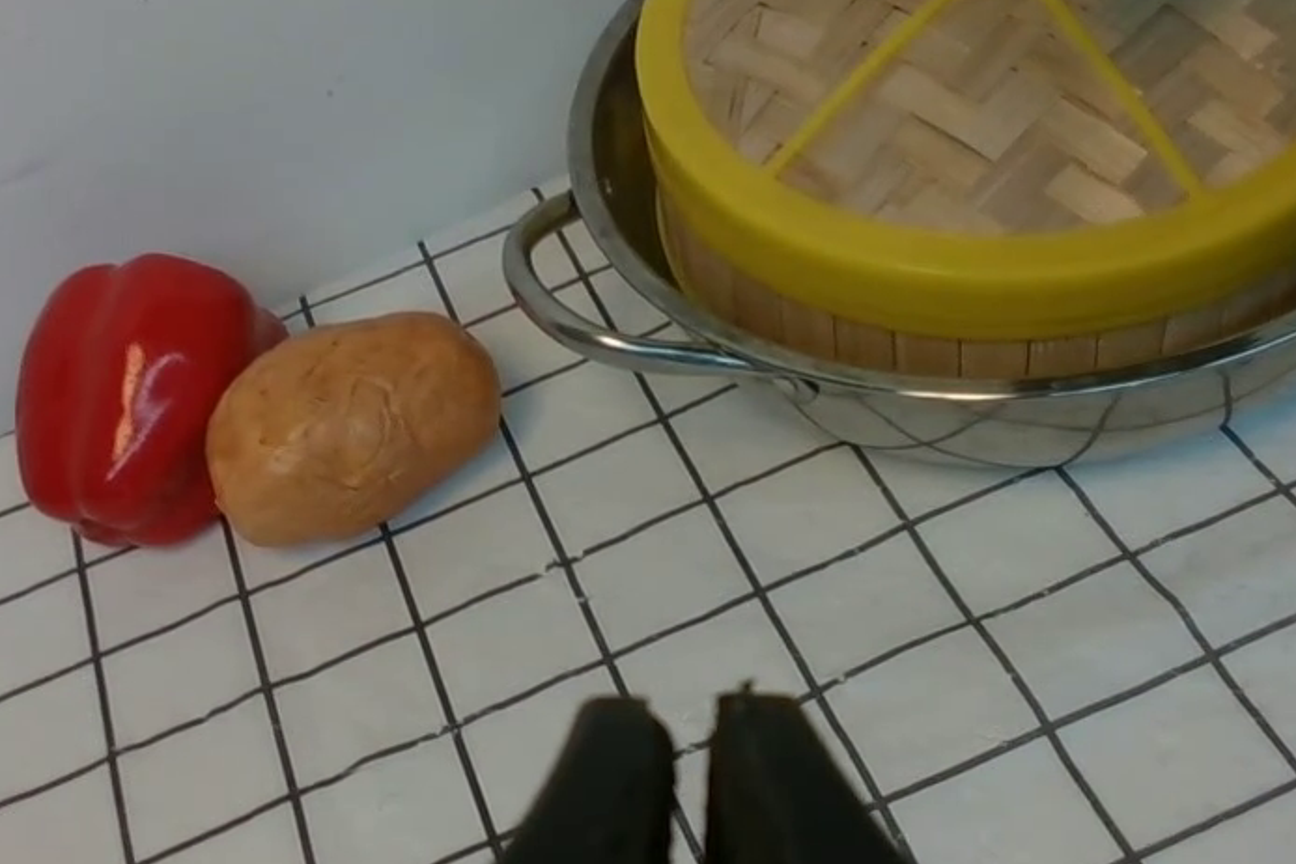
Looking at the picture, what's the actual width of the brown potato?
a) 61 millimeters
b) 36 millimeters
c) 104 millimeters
a

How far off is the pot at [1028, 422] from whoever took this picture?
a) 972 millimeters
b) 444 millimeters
b

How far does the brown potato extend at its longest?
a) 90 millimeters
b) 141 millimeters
a

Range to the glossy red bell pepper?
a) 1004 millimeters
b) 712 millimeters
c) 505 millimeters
c

